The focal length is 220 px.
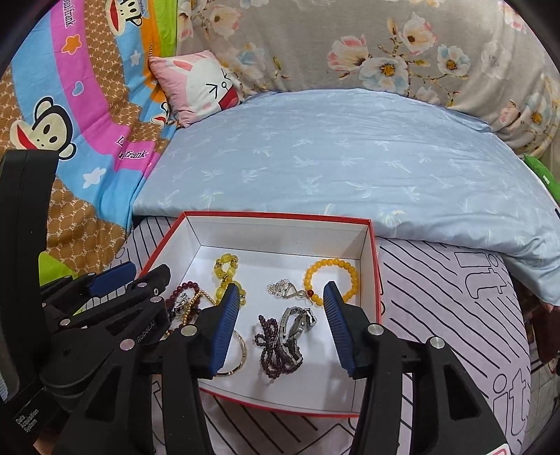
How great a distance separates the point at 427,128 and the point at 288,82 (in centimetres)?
63.1

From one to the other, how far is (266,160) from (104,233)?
37.1cm

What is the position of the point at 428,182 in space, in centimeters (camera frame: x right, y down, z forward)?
(25.6, -9.2, 30.6)

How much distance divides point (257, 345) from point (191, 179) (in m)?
0.318

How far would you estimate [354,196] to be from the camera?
0.292 m

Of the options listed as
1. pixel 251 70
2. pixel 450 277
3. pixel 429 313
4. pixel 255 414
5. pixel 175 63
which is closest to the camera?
pixel 255 414

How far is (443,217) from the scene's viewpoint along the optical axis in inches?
9.53

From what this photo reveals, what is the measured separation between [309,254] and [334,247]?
34 millimetres

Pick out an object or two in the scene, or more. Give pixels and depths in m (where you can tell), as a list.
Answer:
- dark purple bead bracelet [269,353]
- yellow bead string [225,269]
- orange bead bracelet [330,276]
- silver watch [297,323]: 0.195 m
- red-rimmed white box [280,218]: 0.239 m

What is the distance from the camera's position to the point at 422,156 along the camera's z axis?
37.3 cm

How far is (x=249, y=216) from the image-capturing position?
0.246 meters

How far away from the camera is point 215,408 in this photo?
149 millimetres

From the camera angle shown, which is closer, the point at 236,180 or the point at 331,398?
the point at 331,398

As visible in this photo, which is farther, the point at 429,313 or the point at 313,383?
the point at 429,313

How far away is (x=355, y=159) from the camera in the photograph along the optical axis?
1.211ft

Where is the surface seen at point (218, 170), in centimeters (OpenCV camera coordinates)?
(-11.9, -12.1, 38.5)

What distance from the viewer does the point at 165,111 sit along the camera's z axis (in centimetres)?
58.0

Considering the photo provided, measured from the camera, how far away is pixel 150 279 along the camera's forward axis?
0.436 ft
